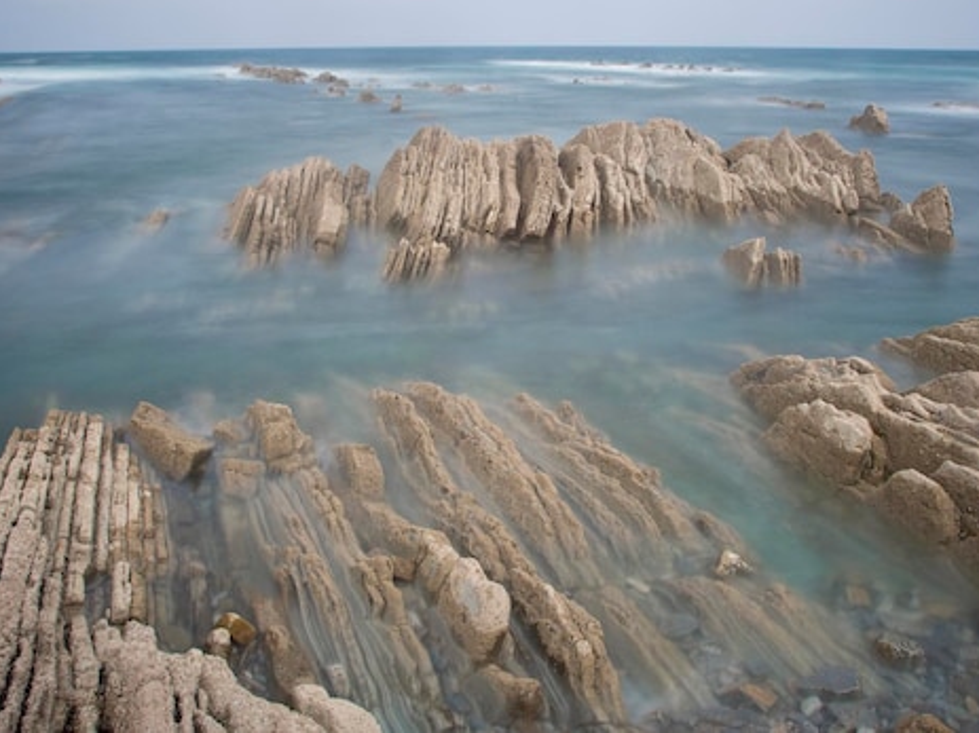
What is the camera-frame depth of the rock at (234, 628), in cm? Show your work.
Edges: (221, 614), (252, 642)
Actual size across the view ≈ 33.5 cm
Size in pixels = √((252 - 221)² + (642 - 614)²) = 42 px
Focal length ≈ 720 px
Depth = focal length × actual size / size in pixels = 720 × 33.5 / 42 = 574.3 cm
